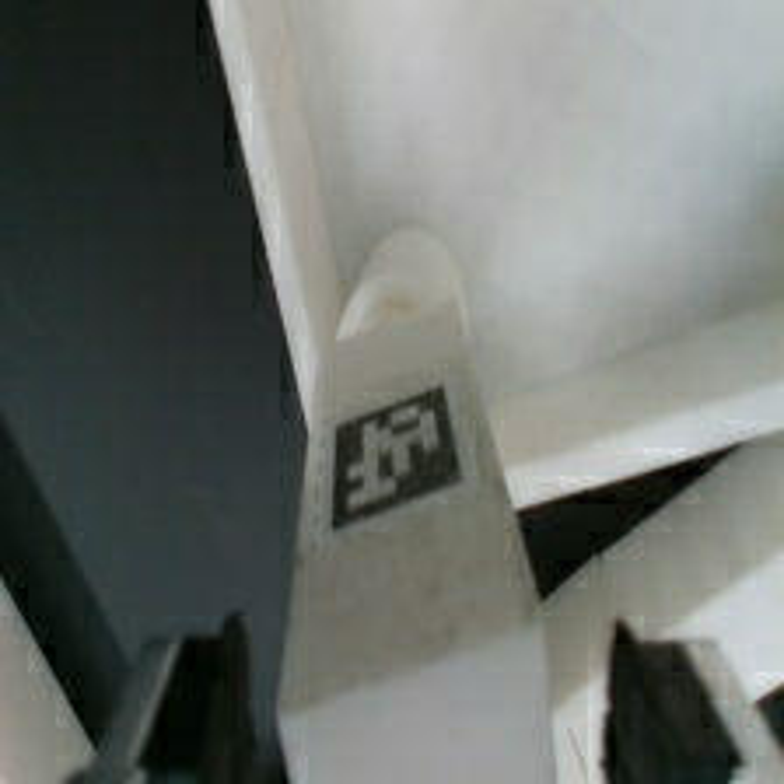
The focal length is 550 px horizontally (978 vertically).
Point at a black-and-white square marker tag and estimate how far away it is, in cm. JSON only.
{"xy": [393, 456], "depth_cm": 9.6}
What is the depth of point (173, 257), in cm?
17.8
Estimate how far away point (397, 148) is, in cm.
15.5
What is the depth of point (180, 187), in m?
0.17
